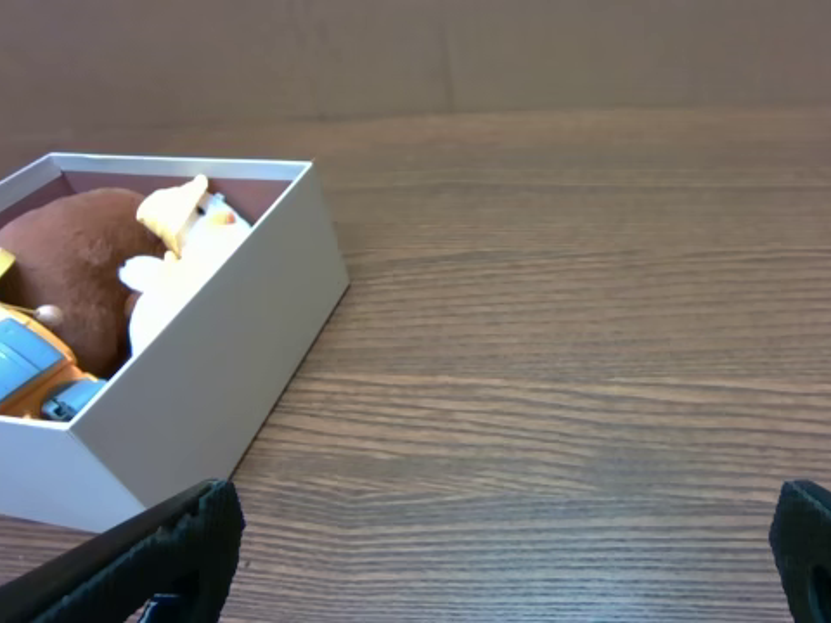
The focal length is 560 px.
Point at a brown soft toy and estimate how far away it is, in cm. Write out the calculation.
Position in the image: (71, 241)
Opposite edges: (54, 304), (143, 196)
Apparent size = √((143 - 54)² + (304 - 196)²) = 140 px
Physical size ≈ 8.0 cm
Distance = focal length · physical size / apparent size = 560 · 8.0 / 140 = 32.0 cm
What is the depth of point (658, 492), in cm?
25.9
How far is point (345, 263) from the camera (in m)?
0.409
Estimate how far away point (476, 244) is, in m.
0.414
